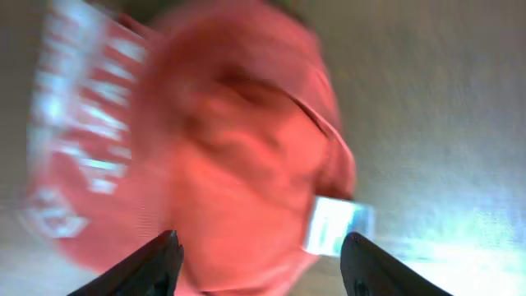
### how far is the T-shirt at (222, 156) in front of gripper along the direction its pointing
Close to 9.0 cm.

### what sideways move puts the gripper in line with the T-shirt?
2.6 cm left, more or less.

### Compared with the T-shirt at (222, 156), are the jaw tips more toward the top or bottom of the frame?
The jaw tips are closer to the bottom edge than the T-shirt at (222, 156).

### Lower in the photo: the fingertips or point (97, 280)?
Point (97, 280) is lower in the photo.

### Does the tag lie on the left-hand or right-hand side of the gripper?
It's right for the tag.

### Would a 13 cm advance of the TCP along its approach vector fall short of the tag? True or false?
False.

